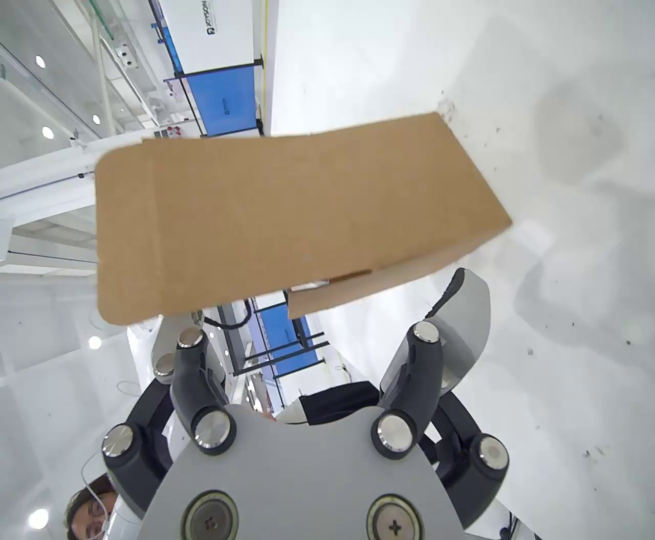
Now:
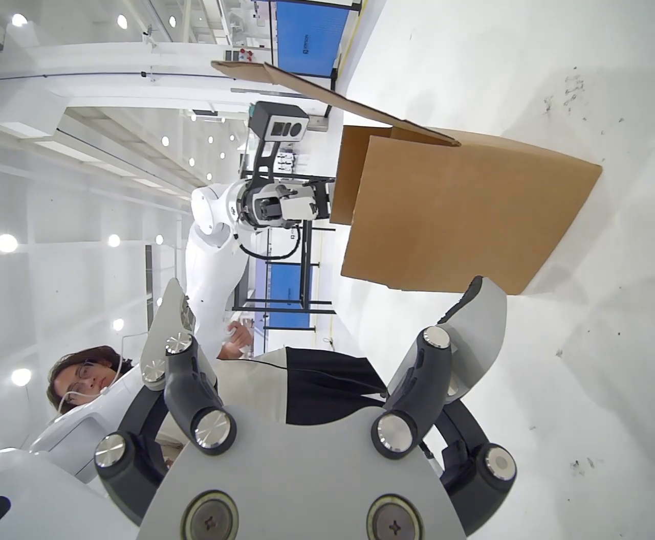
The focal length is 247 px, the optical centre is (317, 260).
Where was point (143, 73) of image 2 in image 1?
[81, 175]
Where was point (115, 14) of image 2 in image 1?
[39, 127]
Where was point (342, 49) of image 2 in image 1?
[259, 101]
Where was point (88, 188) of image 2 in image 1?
[55, 301]
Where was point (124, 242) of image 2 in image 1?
[105, 341]
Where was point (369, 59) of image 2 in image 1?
[282, 111]
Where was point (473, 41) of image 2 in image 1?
[357, 83]
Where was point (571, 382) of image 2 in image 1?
[547, 375]
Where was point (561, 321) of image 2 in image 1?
[516, 320]
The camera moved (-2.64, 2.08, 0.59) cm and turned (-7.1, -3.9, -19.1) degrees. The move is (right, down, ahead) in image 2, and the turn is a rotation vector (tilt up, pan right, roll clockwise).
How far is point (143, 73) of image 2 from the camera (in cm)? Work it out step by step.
Same point in image 1: (81, 175)
Lens distortion: too large to triangulate
Depth by eye ≈ 276.0 cm
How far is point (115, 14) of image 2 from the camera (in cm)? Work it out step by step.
Same point in image 1: (39, 127)
Lens distortion: too large to triangulate
Depth by eye ≈ 302.2 cm
